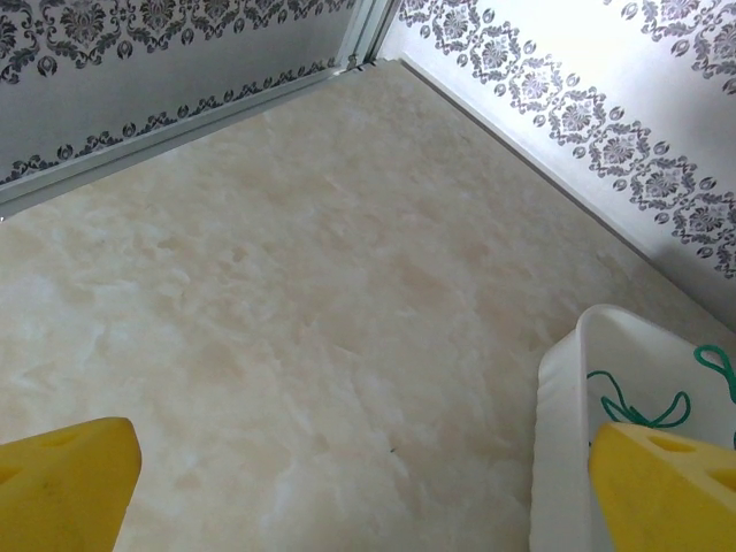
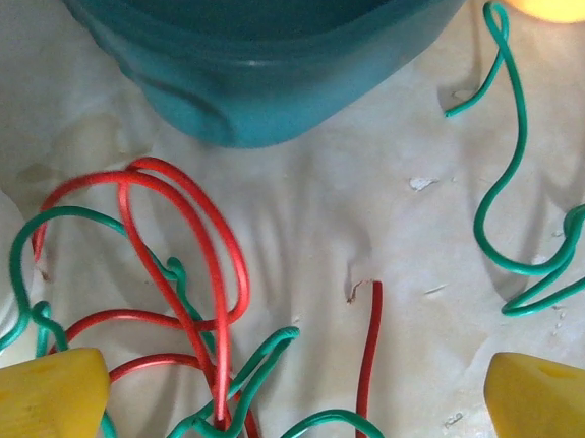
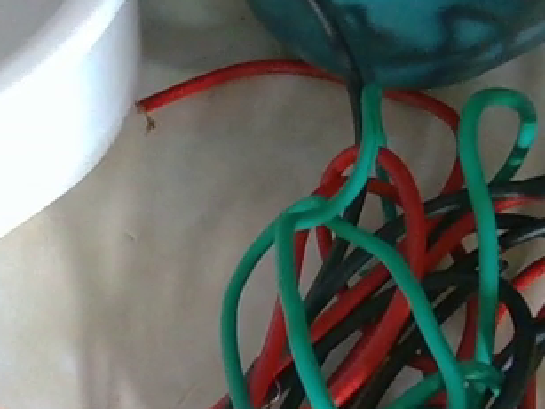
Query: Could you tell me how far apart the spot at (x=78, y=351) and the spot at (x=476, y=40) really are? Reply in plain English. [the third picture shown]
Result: 4.2 in
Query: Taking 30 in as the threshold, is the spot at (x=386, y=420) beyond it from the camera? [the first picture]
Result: No.
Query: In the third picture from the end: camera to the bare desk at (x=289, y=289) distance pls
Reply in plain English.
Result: It's about 13.0 in away.
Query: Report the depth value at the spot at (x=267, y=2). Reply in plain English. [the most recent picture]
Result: 6.4 in from the camera.
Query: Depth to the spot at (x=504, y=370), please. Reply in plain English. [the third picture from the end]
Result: It's 14.2 in away.
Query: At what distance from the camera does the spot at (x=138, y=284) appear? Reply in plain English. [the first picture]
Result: Looks like 11.5 in.
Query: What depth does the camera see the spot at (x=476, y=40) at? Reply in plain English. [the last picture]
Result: Approximately 5.8 in.
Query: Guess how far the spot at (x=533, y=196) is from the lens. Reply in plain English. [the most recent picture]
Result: 5.3 in or so.
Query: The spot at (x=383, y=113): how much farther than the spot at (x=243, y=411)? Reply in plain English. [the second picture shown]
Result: Approximately 2.3 in.
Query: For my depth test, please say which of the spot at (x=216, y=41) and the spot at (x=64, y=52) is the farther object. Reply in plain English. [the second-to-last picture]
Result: That's the spot at (x=64, y=52).
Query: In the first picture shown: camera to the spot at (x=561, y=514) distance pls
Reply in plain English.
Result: 10.2 in.
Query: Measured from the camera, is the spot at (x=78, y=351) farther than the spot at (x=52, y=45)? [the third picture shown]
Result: Yes.
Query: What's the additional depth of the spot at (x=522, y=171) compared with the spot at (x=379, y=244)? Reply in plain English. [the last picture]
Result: Just about 1.8 in.
